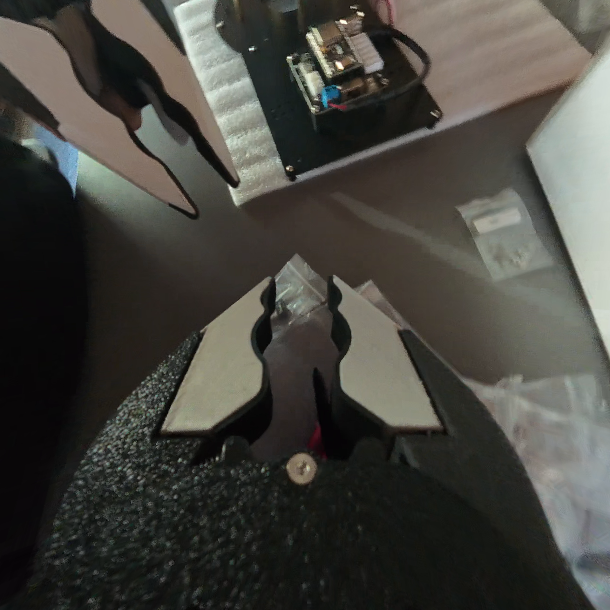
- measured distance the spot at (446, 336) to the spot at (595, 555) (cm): 12.6
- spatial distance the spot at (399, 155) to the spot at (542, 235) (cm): 12.0
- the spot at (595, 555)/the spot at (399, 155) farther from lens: spot at (399, 155)
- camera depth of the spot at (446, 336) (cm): 17.1
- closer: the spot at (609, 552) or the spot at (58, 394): spot at (609, 552)
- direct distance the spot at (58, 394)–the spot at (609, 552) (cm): 34.5
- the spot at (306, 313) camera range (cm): 18.5
